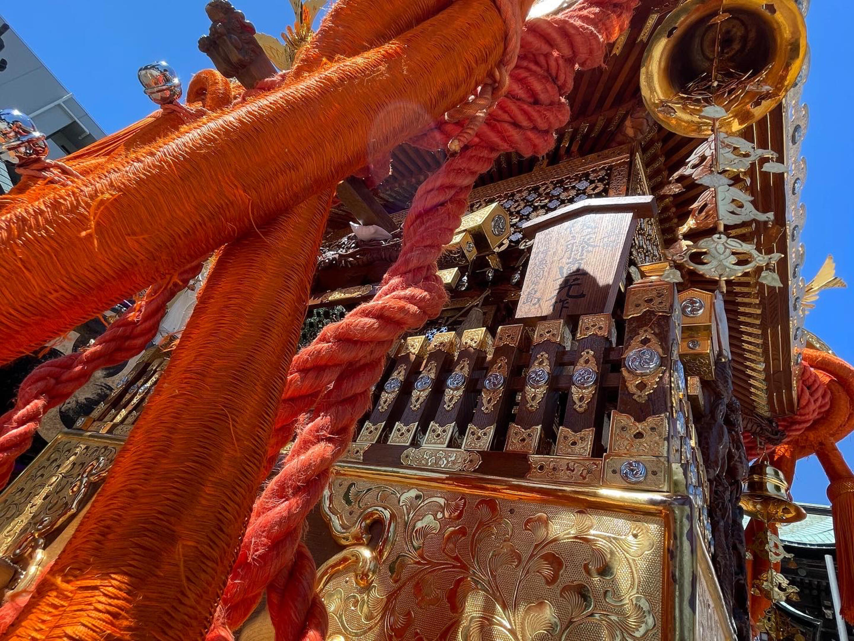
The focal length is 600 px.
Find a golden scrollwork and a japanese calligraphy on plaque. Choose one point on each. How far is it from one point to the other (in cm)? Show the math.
Golden scrollwork: at (440, 459), depth ≈ 53.0 cm
Japanese calligraphy on plaque: at (577, 266), depth ≈ 67.6 cm
Gap in the image plane ≈ 24.4 cm
Depth gap = 67.6 - 53.0 = 14.6 cm
Distance = √(gap in the image plane² + depth gap²) = √(24.4² + 14.6²) = 28.4 cm
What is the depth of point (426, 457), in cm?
53.9
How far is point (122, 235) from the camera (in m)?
0.283
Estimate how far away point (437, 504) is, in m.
0.489
